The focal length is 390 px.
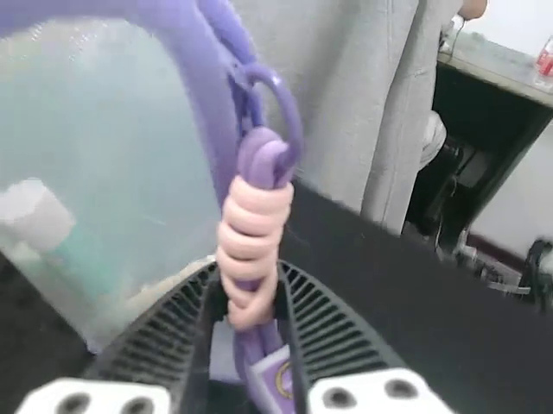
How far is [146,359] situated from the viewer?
86 millimetres

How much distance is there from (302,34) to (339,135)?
0.14 metres

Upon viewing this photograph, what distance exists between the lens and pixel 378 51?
0.46 m

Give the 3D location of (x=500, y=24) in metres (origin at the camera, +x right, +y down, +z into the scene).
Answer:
(0.827, -0.646, 1.414)

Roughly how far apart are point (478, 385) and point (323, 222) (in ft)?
0.58

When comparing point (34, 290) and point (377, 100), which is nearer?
point (34, 290)

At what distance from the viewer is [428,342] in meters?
0.30

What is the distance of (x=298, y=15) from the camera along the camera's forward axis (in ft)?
1.46

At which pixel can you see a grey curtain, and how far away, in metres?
(363, 103), 0.494 metres

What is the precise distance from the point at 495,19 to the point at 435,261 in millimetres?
1436

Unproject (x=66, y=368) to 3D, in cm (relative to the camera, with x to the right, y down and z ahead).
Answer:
(-11.9, 9.6, 22.8)

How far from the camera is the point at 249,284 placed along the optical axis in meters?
0.12

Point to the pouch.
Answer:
(113,165)

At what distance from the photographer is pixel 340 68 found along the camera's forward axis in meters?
0.48

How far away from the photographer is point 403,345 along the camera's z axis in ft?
0.96

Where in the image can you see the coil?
(252,234)

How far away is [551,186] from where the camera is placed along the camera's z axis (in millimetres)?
1398

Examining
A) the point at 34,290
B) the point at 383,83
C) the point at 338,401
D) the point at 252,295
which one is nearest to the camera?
the point at 338,401

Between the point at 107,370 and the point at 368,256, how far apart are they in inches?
11.75

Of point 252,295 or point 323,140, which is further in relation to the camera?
point 323,140
